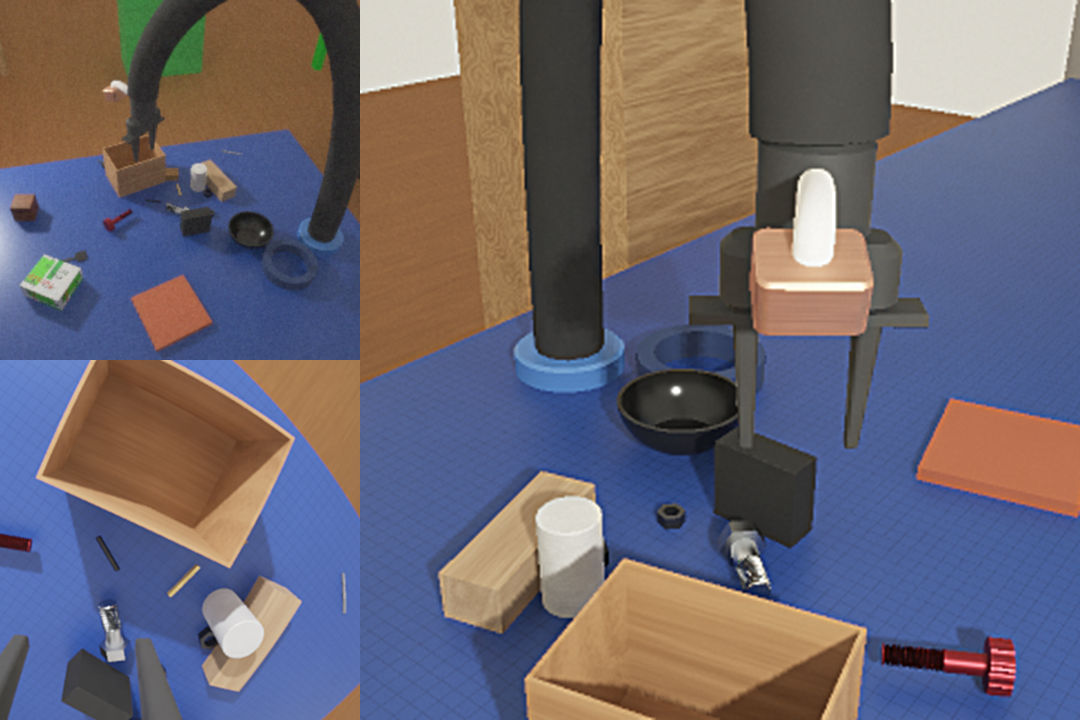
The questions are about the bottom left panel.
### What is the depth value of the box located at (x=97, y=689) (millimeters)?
232

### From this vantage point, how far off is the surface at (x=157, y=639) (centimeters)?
28.2

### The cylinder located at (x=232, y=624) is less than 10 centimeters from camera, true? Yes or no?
No.

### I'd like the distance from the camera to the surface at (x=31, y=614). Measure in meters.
0.247

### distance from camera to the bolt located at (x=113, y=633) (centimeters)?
24.7

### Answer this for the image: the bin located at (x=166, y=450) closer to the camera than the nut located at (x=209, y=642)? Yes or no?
Yes.

